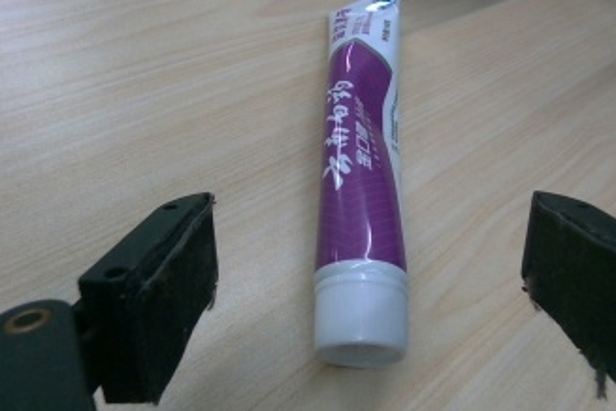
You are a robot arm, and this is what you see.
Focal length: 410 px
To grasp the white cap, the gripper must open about 2.6 cm.
